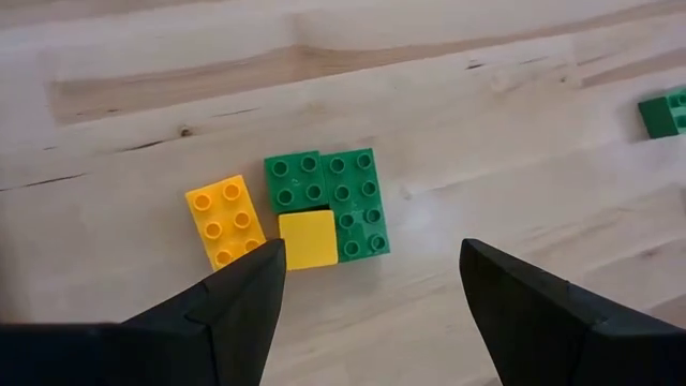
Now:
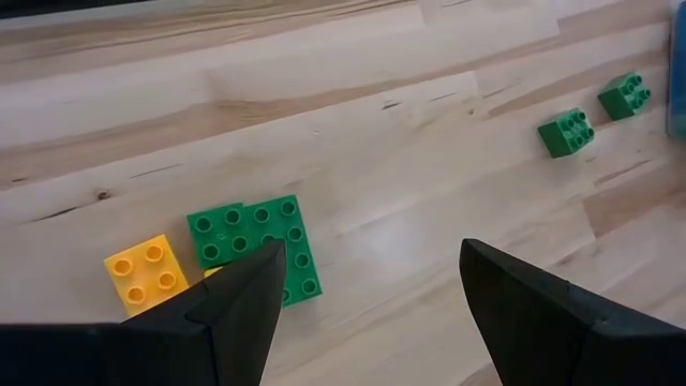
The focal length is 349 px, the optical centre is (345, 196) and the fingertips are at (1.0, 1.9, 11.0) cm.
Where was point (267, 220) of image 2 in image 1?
[342, 171]
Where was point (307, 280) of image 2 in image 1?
[377, 236]
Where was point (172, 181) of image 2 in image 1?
[251, 124]
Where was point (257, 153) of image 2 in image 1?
[335, 104]
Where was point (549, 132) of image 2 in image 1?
[651, 109]
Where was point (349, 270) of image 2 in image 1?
[417, 233]
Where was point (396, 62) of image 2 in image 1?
[486, 19]
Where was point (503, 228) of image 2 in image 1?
[583, 211]
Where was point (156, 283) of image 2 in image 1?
[232, 221]
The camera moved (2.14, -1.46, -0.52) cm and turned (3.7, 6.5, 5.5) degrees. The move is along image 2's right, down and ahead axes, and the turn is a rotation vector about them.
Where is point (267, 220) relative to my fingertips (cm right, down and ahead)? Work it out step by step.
Match in image 1: (342, 171)
Lens distortion: small
With the camera's turn undone = (342, 171) rotated by (-3.7, -6.5, -5.5) degrees = (301, 196)
Shift in x = 301 - 267 = 34 px
Pixels from centre = 301 - 345 = -44 px
Depth = (focal length × move right - pixels from centre × move ahead) / shift = (349 × 2.14 - (-44) × (-0.52)) / 34 = (746.86 - 22.88) / 34 = 723.98 / 34 = 21.3 cm
Right of the camera = (x - centre x) × depth / focal length = (267 - 345) × 21.3 / 349 = -4.8 cm
Down from the camera = (y - centre y) × depth / focal length = (220 - 196) × 21.3 / 349 = 1.5 cm
From the fingertips = (right, down, depth) - fingertips = (-4.8, 1.5, 21.3) - (1.0, 1.9, 11.0) = (-5.8, -0.4, 10.3) cm
Between the fingers? no
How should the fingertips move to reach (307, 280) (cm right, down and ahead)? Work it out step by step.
Match in image 1: (377, 236)
Lens distortion: small
With the camera's turn undone = (377, 236) rotated by (-3.7, -6.5, -5.5) degrees = (342, 257)
Shift in x = 342 - 307 = 35 px
Pixels from centre = 342 - 345 = -3 px
Depth = (focal length × move right - pixels from centre × move ahead) / shift = (349 × 2.14 - (-3) × (-0.52)) / 35 = (746.86 - 1.56) / 35 = 745.3 / 35 = 21.3 cm
Right of the camera = (x - centre x) × depth / focal length = (307 - 345) × 21.3 / 349 = -2.3 cm
Down from the camera = (y - centre y) × depth / focal length = (280 - 196) × 21.3 / 349 = 5.1 cm
From the fingertips = (right, down, depth) - fingertips = (-2.3, 5.1, 21.3) - (1.0, 1.9, 11.0) = (-3.3, 3.2, 10.3) cm
Between the fingers? no
